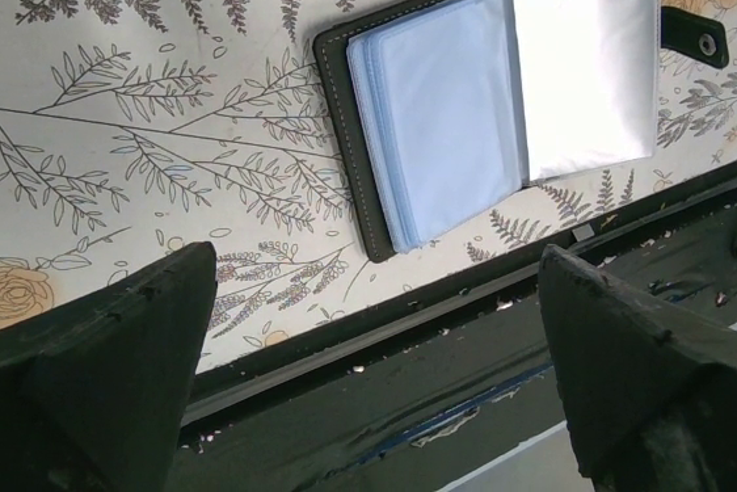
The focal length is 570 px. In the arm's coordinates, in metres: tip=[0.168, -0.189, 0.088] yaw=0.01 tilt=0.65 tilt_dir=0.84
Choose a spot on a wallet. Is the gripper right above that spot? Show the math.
Wallet: pixel (437, 101)
Going straight down, the gripper lands at: (277, 157)
Offset right in the picture: about 0.061 m
Offset up in the picture: about 0.018 m
Picture right, in the arm's axes = (cos(yaw), sin(yaw)) = (cos(0.01), sin(0.01)) = (1.000, 0.010)
Picture up, in the arm's axes = (-sin(yaw), cos(yaw)) = (-0.010, 1.000)
Move = offset right * picture right + offset up * picture up = 0.061 * (1.000, 0.010) + 0.018 * (-0.010, 1.000) = (0.061, 0.019) m
Goal = tip + move = (0.168, -0.189) + (0.061, 0.019) = (0.229, -0.170) m
Distance to move = sqrt(0.061^2 + 0.019^2) = 0.064 m
Lined up (within 0.02 m)? 0.064 >= 0.02, so no
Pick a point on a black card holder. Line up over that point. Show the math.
Black card holder: pixel (691, 33)
Going straight down, the gripper lands at: (277, 157)
Offset right in the picture: about 0.182 m
Offset up in the picture: about 0.039 m
Picture right, in the arm's axes = (cos(yaw), sin(yaw)) = (cos(0.01), sin(0.01)) = (1.000, 0.010)
Picture up, in the arm's axes = (-sin(yaw), cos(yaw)) = (-0.010, 1.000)
Move = offset right * picture right + offset up * picture up = 0.182 * (1.000, 0.010) + 0.039 * (-0.010, 1.000) = (0.182, 0.041) m
Goal = tip + move = (0.168, -0.189) + (0.182, 0.041) = (0.350, -0.148) m
Distance to move = sqrt(0.182^2 + 0.041^2) = 0.187 m
Lined up before the move (within 0.02 m)? 0.187 >= 0.02, so no
